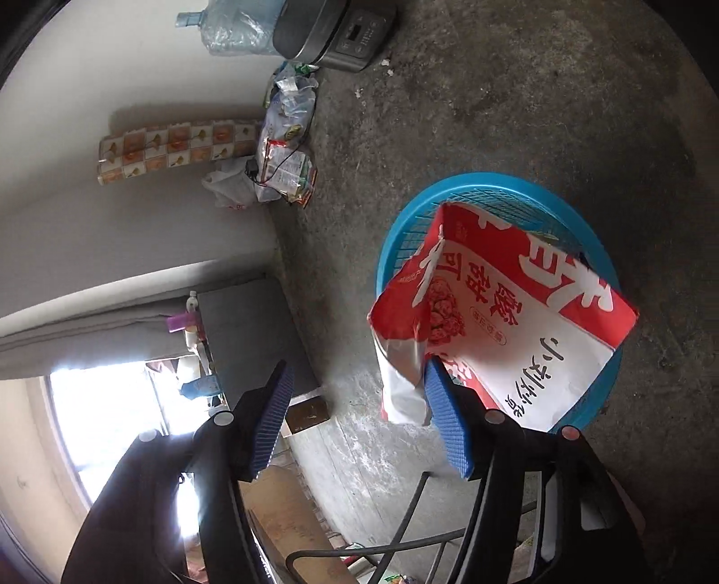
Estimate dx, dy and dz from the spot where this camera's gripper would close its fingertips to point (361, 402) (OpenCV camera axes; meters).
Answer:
(0.012, 0.312, 0.744)

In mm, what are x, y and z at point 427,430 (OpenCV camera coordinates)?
(176, 334, 623)

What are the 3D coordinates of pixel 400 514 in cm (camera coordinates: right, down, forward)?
(17.2, 86.8, 84.6)

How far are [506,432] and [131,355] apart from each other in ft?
5.183

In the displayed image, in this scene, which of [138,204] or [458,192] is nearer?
[458,192]

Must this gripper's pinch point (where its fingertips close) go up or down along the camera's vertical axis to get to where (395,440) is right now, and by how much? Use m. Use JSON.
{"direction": "down", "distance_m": 0.400}

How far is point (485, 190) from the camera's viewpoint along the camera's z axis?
17.5 cm

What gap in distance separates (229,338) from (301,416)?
0.460 metres

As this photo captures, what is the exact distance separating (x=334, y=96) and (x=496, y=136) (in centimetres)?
51.9

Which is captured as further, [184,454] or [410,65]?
[410,65]

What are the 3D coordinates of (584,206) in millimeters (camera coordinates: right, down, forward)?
(290, -116, 250)

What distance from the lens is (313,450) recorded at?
157.8cm

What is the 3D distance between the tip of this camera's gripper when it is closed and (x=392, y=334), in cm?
2.5

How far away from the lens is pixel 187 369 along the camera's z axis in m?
1.358

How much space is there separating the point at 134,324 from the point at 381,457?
4.470 feet

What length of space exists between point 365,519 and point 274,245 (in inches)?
60.77

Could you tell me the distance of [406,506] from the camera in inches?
31.40

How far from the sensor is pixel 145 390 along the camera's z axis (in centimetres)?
193.4

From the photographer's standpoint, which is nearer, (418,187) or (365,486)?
(418,187)

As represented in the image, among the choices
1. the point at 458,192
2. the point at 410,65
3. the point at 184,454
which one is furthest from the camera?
the point at 410,65

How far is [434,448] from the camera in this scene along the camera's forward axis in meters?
0.612

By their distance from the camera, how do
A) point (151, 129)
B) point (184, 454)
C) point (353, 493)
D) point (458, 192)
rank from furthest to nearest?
point (353, 493) > point (151, 129) > point (458, 192) > point (184, 454)

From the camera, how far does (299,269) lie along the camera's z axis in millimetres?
1056

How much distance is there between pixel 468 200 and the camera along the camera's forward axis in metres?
0.199

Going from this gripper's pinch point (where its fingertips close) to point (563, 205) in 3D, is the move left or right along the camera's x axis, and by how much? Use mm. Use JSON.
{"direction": "right", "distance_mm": 121}

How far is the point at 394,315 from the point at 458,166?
1.269 feet

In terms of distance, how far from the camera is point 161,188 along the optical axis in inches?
38.87
